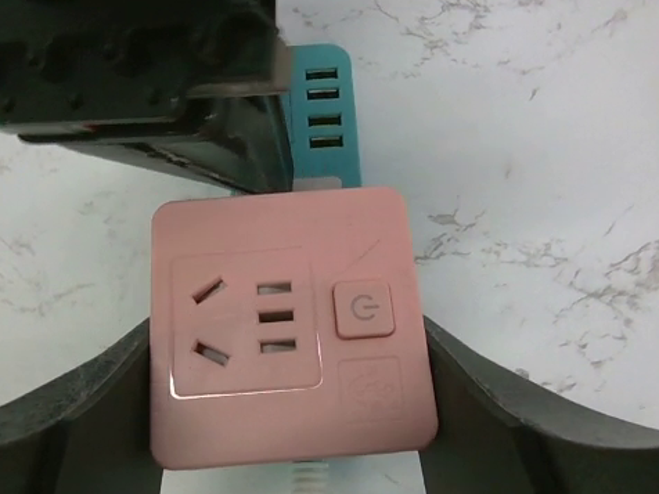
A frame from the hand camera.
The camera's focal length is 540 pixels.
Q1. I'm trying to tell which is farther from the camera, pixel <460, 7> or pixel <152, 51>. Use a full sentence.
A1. Comparing pixel <152, 51> and pixel <460, 7>, the more distant object is pixel <460, 7>.

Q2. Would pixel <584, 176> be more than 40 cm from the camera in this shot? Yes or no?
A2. No.

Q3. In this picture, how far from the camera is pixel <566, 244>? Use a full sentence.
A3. The distance from the camera to pixel <566, 244> is 23.7 cm.

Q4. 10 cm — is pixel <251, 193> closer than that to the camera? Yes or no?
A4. No.

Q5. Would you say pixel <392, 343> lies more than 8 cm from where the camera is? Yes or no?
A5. Yes.

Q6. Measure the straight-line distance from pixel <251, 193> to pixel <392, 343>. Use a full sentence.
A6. The actual distance between pixel <251, 193> and pixel <392, 343> is close to 8.0 cm.

